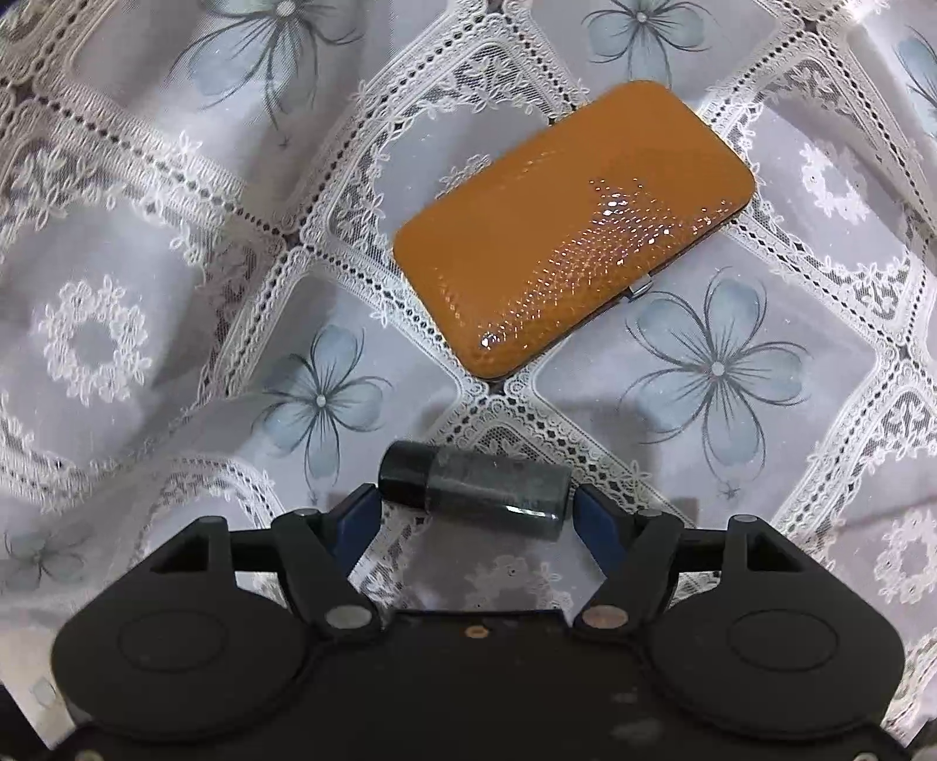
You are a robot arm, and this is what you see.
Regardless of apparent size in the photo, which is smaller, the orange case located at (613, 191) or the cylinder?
The cylinder.
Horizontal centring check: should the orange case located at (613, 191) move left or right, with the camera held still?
Left.
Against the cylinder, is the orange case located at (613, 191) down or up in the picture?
Up.
